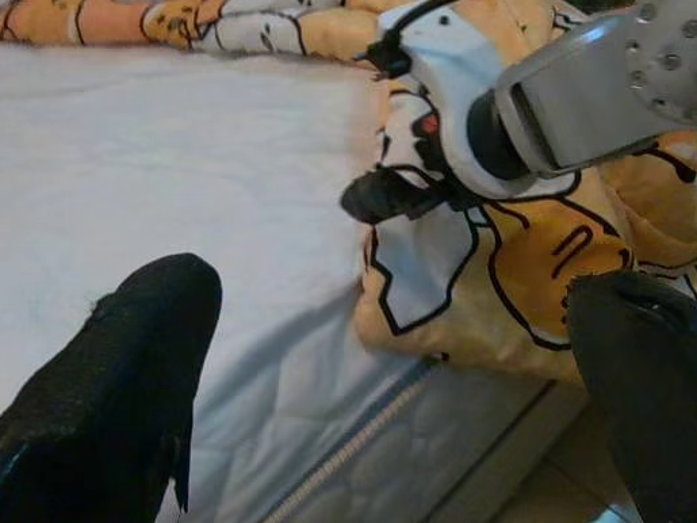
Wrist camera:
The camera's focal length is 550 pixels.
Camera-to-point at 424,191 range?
31.5 centimeters
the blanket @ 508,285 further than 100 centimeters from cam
no
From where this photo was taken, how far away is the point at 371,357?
38.7 centimeters
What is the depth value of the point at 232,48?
65.1 centimeters
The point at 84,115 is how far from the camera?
60.4 centimeters
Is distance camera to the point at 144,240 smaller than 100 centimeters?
yes
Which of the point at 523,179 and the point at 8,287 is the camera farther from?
the point at 8,287
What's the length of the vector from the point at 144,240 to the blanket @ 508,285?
28.5 centimeters
